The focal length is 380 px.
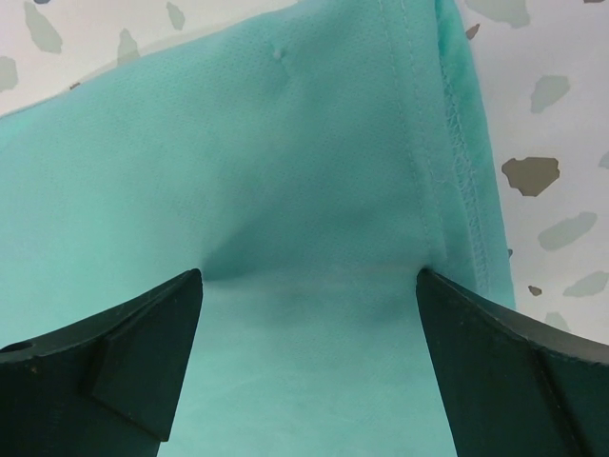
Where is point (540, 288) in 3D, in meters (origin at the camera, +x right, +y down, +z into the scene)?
(0.092, 0.022, 0.150)

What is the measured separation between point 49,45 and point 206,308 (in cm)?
11.7

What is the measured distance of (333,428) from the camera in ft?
0.615

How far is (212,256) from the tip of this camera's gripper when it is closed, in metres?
0.042

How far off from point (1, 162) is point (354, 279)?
0.497 feet

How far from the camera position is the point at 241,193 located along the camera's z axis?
5.70 inches

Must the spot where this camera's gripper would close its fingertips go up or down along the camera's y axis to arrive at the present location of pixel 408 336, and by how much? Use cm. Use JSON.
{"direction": "down", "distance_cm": 2.7}

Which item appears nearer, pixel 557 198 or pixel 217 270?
pixel 557 198

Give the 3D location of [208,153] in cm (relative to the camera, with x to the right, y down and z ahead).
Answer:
(-3.9, -3.0, 14.1)

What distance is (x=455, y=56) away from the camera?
4.81 inches

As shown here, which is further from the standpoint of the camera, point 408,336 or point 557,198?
point 408,336

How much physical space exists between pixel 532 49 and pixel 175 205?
0.454 ft

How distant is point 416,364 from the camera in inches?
6.65

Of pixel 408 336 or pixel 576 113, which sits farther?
pixel 408 336

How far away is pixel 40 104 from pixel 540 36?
178 millimetres

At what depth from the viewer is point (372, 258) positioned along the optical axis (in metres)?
0.148

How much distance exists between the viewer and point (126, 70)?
0.133 metres

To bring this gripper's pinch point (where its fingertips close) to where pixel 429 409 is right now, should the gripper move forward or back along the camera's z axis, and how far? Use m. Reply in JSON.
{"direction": "forward", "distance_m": 0.028}

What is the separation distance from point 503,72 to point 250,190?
97 mm

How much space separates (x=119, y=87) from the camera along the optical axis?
136 mm

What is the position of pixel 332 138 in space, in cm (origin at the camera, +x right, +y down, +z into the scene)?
(0.7, -3.4, 13.4)

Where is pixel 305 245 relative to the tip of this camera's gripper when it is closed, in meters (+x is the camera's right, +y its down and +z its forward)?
(-0.001, -0.014, -0.001)

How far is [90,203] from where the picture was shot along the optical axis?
0.154m

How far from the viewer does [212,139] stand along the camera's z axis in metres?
0.138

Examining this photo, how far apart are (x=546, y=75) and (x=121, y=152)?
0.155 m
